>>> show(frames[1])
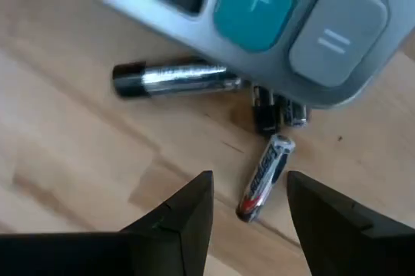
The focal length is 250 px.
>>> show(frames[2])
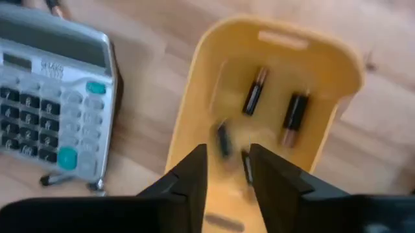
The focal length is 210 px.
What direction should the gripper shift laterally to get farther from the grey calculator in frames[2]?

Right

